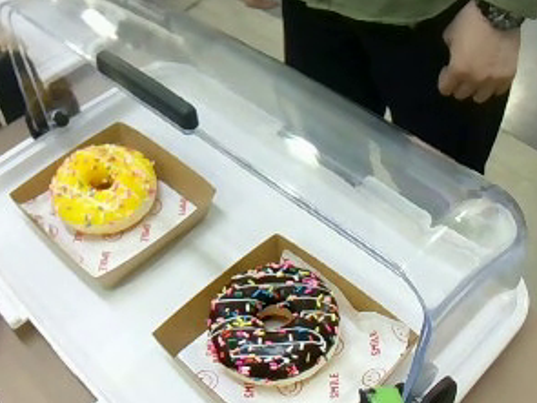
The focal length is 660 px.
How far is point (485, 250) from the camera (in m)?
0.339
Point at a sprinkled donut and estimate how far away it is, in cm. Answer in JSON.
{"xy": [288, 292], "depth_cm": 46.4}
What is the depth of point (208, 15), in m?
2.536
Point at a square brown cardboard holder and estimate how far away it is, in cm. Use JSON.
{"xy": [175, 174], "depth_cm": 58.6}
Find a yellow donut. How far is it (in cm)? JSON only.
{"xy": [102, 188], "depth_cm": 58.1}
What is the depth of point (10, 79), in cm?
67.3
